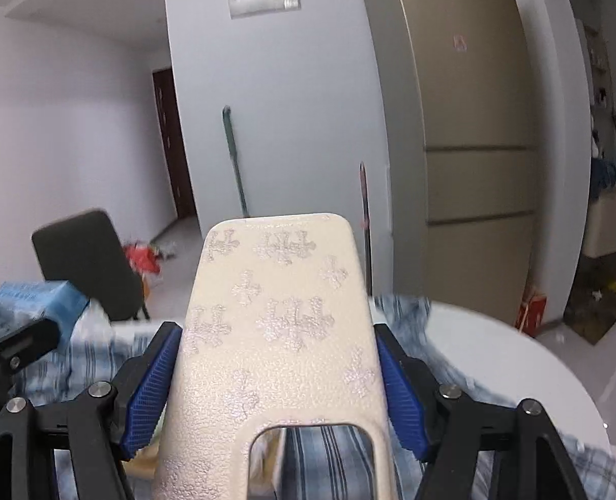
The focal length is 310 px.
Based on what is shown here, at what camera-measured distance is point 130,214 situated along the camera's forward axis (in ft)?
9.491

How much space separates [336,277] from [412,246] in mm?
1166

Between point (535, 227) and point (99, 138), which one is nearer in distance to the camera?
point (535, 227)

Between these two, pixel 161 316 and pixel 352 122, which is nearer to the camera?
pixel 352 122

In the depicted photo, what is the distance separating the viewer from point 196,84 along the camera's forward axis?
123.3 centimetres

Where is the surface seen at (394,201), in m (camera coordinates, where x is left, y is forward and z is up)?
(-0.411, 1.419, 0.224)

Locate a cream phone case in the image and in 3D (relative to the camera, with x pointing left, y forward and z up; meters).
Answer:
(273, 364), at (0.011, 0.097, -0.037)

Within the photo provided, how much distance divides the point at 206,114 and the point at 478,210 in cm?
121.4

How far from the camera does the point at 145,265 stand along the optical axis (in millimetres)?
2362

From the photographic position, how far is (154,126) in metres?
3.509

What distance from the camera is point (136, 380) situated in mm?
75

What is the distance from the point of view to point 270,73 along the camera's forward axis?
123.9cm

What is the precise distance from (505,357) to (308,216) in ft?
1.397

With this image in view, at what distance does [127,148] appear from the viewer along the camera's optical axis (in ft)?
9.313

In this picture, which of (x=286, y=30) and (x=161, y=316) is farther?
(x=161, y=316)

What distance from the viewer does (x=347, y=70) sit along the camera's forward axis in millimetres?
1243

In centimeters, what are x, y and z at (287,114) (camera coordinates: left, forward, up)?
(8.1, 131.1, 61.1)

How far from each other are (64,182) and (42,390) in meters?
2.229
